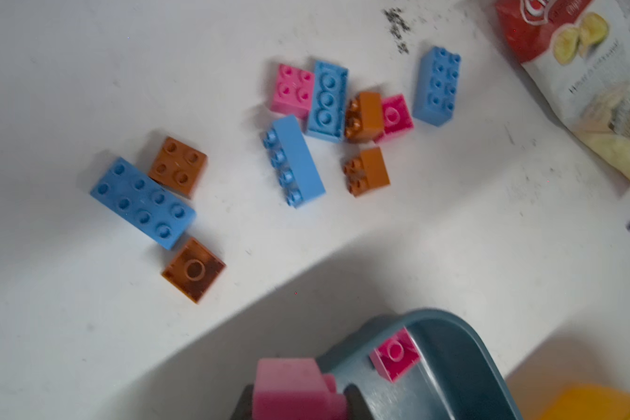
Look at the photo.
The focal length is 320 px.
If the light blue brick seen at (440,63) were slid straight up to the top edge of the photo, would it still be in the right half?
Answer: yes
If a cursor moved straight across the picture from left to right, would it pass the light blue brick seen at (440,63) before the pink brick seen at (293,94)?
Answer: no
